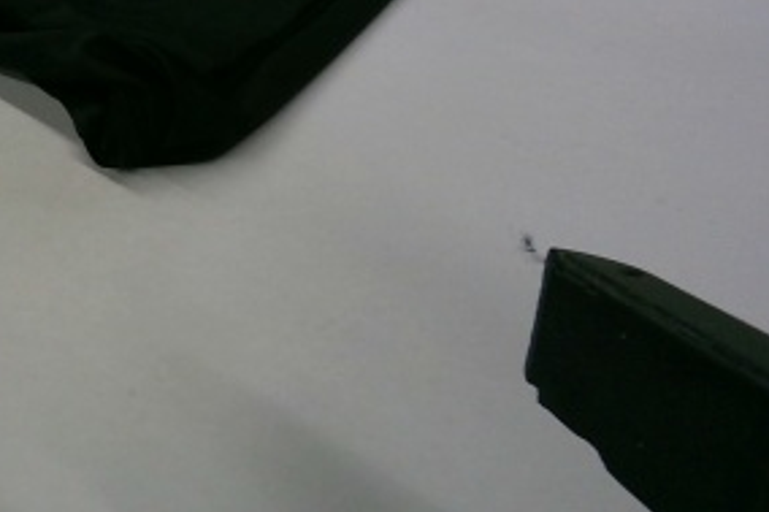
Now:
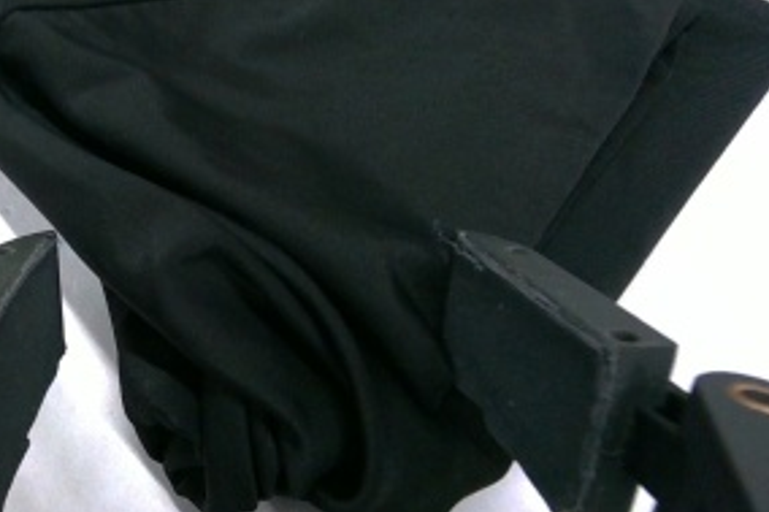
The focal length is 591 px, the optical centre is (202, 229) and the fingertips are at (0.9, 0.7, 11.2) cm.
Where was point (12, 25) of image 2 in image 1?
out of view
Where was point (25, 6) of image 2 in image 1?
out of view
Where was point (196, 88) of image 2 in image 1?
[97, 12]
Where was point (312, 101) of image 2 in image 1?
[162, 13]
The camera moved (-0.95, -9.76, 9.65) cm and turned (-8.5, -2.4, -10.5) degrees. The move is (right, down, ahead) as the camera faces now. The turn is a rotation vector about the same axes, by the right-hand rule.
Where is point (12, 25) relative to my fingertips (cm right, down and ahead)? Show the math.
Match in image 1: out of view, so can't triangulate
Depth by eye ≈ 12.1 cm
Right of the camera = (x - centre x) * depth / focal length = (12 - 202) * 12.1 / 591 = -3.9 cm
Down from the camera = (y - centre y) * depth / focal length = (25 - 229) * 12.1 / 591 = -4.2 cm
Offset = (right, down, depth) - fingertips = (-3.9, -4.2, 12.1) - (0.9, 0.7, 11.2) = (-4.8, -4.9, 0.9) cm
Would closing now pinch that exact spot? no
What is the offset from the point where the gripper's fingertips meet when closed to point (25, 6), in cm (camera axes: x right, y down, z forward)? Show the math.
Match in image 1: out of view, so can't triangulate
Depth by eye ≈ 13.1 cm
Right of the camera = (x - centre x) * depth / focal length = (25 - 202) * 13.1 / 591 = -3.9 cm
Down from the camera = (y - centre y) * depth / focal length = (6 - 229) * 13.1 / 591 = -4.9 cm
Offset = (right, down, depth) - fingertips = (-3.9, -4.9, 13.1) - (0.9, 0.7, 11.2) = (-4.8, -5.6, 1.9) cm
Would closing now pinch that exact spot? no
